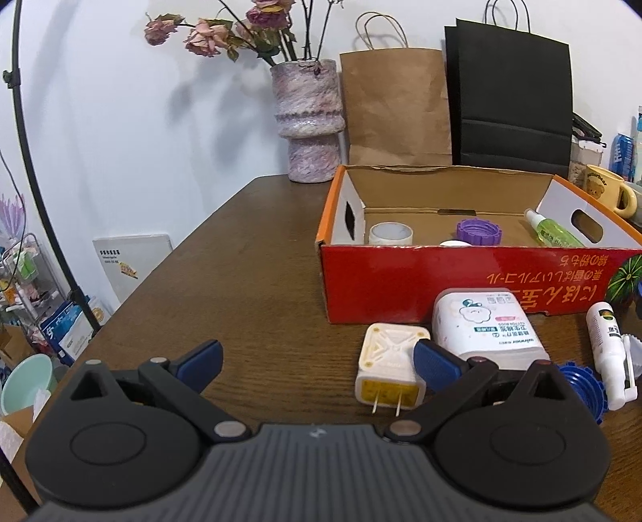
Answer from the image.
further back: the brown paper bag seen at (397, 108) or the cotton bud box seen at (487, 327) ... the brown paper bag
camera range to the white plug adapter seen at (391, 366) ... 16 centimeters
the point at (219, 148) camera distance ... 68 centimeters
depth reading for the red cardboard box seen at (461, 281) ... 19 centimeters
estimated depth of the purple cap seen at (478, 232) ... 30 centimeters
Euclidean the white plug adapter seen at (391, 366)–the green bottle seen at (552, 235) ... 28 centimeters
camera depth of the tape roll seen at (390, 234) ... 32 centimeters
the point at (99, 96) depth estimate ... 62 centimeters
